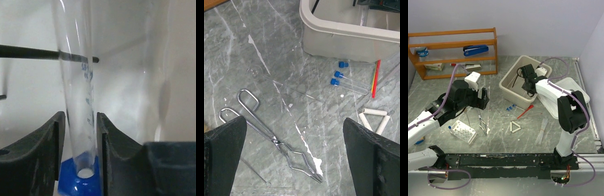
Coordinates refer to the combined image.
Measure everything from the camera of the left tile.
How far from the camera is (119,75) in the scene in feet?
0.636

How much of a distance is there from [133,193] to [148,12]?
0.164 m

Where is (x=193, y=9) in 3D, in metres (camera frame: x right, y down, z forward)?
(0.082, -0.077, 0.173)

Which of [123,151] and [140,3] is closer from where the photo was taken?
[123,151]

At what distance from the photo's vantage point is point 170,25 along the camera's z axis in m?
0.179

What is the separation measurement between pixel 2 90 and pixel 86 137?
0.128m

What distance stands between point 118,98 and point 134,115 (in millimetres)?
24

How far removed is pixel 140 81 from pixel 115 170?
13.5cm

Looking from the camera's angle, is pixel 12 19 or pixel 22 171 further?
pixel 12 19

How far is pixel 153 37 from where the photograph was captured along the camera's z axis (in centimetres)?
18.2

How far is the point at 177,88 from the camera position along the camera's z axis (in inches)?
7.48

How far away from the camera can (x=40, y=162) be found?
0.287 ft

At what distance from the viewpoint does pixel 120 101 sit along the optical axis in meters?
0.199

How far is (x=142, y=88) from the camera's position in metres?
0.194

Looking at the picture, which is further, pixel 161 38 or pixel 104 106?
pixel 104 106

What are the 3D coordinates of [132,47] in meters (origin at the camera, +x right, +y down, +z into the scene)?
(0.033, -0.047, 0.186)

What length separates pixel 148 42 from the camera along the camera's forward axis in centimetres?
18.3
